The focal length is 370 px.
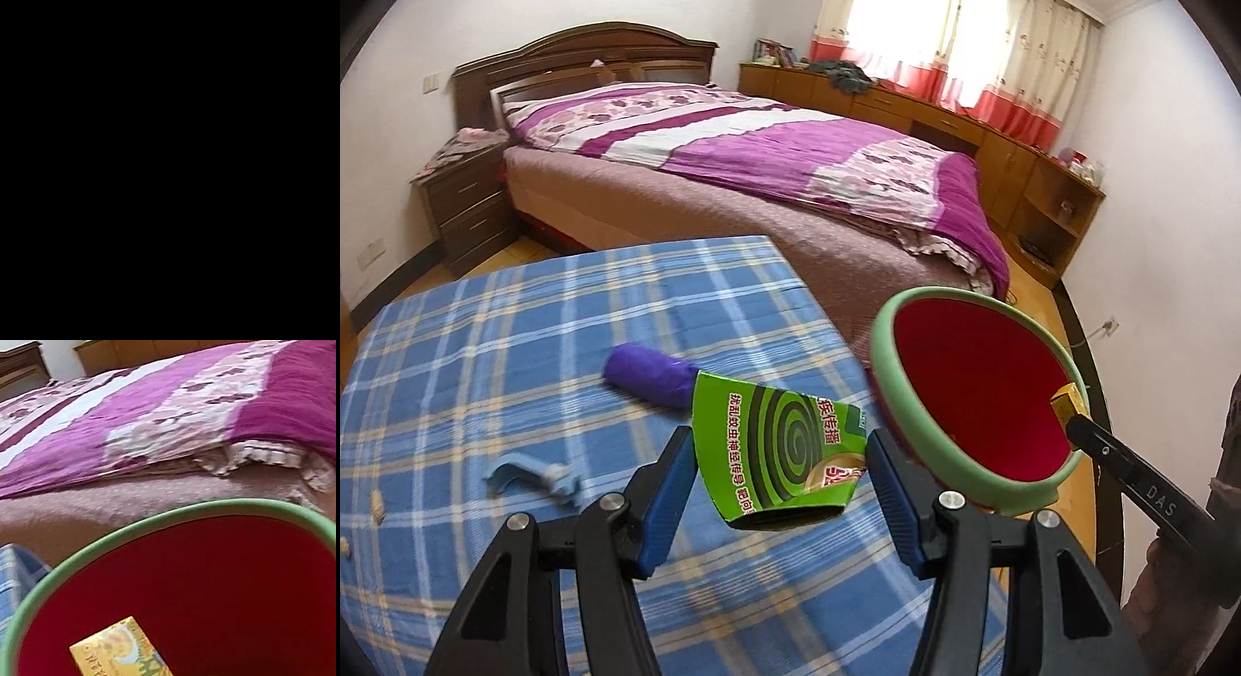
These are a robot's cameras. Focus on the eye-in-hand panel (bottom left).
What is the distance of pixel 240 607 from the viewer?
0.337 metres

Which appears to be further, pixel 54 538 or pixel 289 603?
pixel 54 538

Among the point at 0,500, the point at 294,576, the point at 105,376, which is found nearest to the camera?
the point at 294,576

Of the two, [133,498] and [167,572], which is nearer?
[167,572]

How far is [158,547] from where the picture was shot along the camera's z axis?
32.8 centimetres

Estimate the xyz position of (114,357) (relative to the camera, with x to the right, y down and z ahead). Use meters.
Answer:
(-0.453, -1.405, 3.195)

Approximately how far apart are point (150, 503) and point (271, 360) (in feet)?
2.576

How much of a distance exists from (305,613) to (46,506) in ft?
2.217

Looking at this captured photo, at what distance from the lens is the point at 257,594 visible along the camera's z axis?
1.045ft

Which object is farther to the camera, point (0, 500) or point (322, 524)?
point (0, 500)

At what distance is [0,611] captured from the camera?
322mm

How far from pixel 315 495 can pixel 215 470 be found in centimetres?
17.7

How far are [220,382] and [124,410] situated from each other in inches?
12.76

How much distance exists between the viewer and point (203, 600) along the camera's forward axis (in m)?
0.345

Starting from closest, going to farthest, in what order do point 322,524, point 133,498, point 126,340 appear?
1. point 322,524
2. point 133,498
3. point 126,340

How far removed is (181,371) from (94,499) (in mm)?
962

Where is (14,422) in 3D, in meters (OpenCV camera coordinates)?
(-0.823, -0.511, 1.915)

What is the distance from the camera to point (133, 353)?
3096 mm

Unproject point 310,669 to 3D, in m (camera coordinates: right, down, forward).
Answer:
(0.142, 0.149, 0.318)

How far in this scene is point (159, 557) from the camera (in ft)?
1.084

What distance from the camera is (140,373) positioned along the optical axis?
6.261 feet

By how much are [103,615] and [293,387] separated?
2.286 ft

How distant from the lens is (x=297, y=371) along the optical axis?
90.6cm
